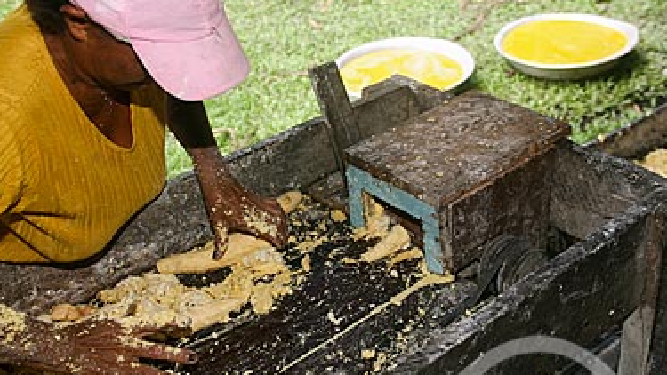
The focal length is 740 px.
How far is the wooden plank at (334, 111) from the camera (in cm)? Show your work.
Edge pixels: (310, 68), (344, 176)
Real size ≈ 40.8 cm
Apparent size = √((344 − 310)² + (176 − 68)²) = 113 px
Depth = focal length × real size ÷ apparent size = 740 × 40.8 ÷ 113 = 267.2 cm
